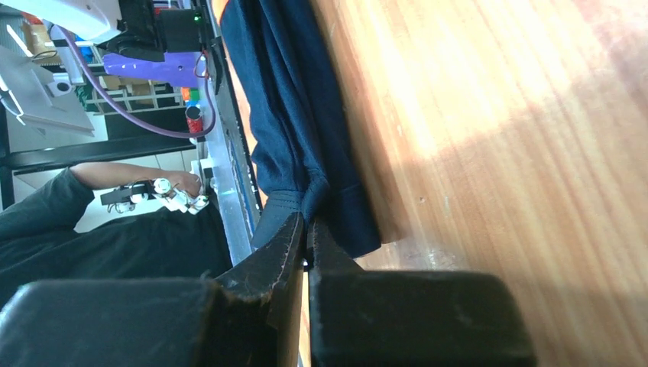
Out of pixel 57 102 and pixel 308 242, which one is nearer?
pixel 308 242

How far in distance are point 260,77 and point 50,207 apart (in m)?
0.917

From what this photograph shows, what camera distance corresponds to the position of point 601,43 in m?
0.062

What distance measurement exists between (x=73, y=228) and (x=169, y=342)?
105.7cm

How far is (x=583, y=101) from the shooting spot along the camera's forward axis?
67 millimetres

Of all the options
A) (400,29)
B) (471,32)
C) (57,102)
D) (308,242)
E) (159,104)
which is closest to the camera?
(471,32)

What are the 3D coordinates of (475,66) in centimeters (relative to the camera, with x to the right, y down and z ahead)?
(4.2, -3.1, 8.9)

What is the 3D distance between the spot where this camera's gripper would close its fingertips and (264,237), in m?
0.041

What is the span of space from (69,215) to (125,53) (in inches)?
23.23

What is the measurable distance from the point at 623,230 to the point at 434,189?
53 millimetres

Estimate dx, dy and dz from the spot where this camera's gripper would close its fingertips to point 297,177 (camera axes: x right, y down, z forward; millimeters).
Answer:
(-5, -20, 11)

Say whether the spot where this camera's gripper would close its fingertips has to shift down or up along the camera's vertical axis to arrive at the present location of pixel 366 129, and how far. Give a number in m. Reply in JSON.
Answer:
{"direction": "up", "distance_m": 0.041}

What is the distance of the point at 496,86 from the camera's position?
0.084 m

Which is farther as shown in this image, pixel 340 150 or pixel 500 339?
pixel 340 150

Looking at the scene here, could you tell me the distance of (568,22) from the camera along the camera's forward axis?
2.62 inches

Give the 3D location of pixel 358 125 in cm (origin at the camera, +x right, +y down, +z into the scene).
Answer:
(1.7, -2.6, 15.3)

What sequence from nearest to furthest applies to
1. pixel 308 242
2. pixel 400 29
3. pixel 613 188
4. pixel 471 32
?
pixel 613 188 → pixel 471 32 → pixel 400 29 → pixel 308 242

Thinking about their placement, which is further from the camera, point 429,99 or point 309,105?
point 309,105

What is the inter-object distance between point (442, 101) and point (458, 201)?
0.032m

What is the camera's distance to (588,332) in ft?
0.245

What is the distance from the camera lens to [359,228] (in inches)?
5.81

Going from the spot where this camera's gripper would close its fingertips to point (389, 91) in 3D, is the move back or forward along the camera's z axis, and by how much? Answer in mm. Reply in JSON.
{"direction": "back", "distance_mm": 24}

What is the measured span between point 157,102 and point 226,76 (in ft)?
18.956

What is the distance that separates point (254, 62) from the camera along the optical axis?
183 millimetres

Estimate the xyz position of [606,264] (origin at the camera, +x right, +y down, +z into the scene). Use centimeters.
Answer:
(6.0, 1.7, 6.9)

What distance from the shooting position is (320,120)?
0.158 meters

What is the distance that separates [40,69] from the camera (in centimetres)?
87.8
